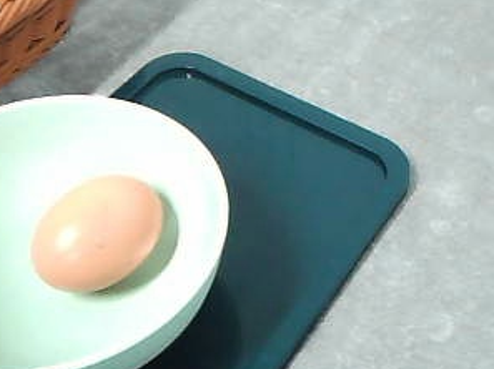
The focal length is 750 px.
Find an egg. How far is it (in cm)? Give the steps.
Pixel: (95, 235)
Edge pixels: (48, 284), (147, 185)
Apparent size = √((147 − 48)² + (284 − 185)²) = 140 px
True size ≈ 5.7 cm
Distance = focal length × true size / apparent size = 750 × 5.7 / 140 = 30.5 cm
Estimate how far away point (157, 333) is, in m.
0.265
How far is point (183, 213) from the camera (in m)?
0.324
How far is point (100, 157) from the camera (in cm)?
33.7
